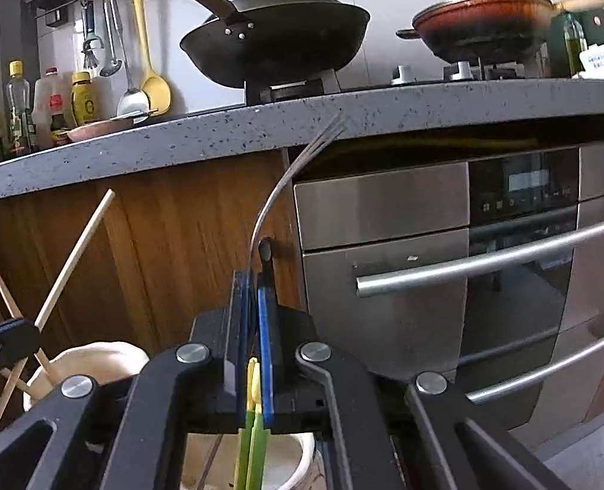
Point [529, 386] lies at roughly 0.436 m from the camera.
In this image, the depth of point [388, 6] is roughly 0.794 m.
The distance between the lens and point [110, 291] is 0.408 m.
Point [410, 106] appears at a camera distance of 0.324 m.
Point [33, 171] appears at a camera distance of 0.326 m.
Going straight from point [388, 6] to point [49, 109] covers 0.921 m.
